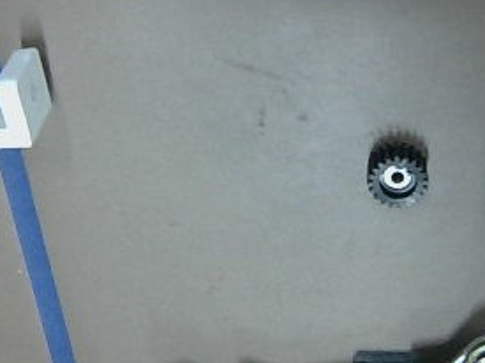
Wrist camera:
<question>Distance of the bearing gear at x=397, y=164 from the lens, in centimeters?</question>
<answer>28.3 cm.</answer>
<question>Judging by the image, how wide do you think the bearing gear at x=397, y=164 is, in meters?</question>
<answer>0.021 m.</answer>
